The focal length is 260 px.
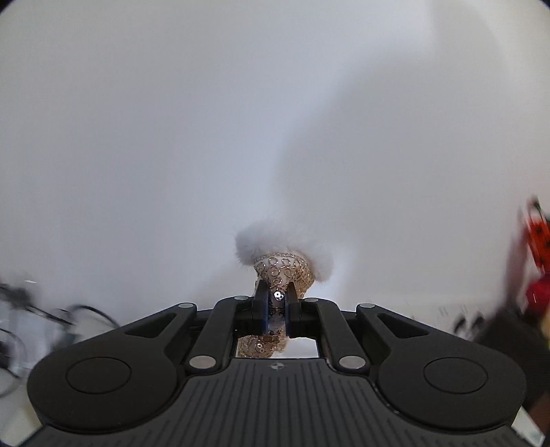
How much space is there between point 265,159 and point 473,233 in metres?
0.49

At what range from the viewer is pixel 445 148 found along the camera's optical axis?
16.35 inches

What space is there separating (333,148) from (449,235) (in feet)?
1.04

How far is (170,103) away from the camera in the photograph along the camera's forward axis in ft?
1.12

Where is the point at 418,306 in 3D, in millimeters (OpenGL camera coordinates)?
(310, -176, -484)

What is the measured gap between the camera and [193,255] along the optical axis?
1.328 ft

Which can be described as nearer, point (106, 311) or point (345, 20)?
point (345, 20)

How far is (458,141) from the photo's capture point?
41.6 centimetres

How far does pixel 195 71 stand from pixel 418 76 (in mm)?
401

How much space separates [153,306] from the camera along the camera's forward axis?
1.378ft

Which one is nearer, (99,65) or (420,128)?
(99,65)

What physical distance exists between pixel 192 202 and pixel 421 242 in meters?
0.42

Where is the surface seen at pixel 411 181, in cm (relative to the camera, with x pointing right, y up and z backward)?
(24.4, 8.1, -41.9)

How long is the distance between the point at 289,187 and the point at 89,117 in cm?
36.8

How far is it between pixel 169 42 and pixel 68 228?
37.3 cm

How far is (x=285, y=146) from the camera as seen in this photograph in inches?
14.94

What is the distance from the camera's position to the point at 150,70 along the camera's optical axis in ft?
1.05

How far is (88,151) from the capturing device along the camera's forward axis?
13.39 inches

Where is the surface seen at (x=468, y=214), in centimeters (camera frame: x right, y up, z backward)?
(41.9, 2.6, -45.2)

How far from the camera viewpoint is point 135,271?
401 millimetres

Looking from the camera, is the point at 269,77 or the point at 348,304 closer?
the point at 269,77
